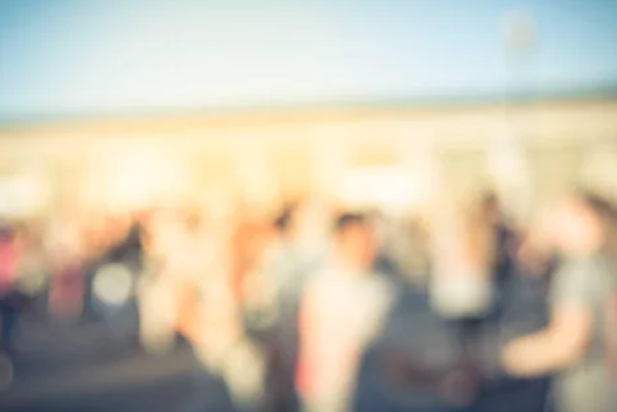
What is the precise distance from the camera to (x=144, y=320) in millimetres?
7528

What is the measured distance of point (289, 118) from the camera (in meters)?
18.5

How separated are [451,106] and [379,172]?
3395mm

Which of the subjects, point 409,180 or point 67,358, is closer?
point 67,358

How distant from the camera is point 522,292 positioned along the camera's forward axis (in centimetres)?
1153

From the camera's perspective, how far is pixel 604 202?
2.54 m

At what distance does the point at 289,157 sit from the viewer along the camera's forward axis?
18177mm

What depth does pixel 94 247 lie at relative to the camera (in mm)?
8787

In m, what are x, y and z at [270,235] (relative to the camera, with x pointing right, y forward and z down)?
(-0.25, 4.06, 0.20)

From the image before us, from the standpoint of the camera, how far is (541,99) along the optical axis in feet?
61.9

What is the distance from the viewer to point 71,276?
9375 millimetres

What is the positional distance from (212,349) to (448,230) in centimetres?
372

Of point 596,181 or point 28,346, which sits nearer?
point 28,346

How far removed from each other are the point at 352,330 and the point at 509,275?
11.5 ft

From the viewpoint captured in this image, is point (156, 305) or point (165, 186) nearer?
point (156, 305)

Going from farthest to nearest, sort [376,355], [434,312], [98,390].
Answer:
[434,312]
[98,390]
[376,355]

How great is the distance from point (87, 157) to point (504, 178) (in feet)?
41.6

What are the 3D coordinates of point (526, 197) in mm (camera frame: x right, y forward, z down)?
(6596, 18771, -266)

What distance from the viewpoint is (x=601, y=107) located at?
1845cm

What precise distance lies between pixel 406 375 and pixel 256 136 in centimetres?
1626

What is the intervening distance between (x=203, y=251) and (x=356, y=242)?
122cm

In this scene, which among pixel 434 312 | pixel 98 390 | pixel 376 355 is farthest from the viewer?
pixel 434 312

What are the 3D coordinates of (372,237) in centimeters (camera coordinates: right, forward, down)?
(28, 270, 14)
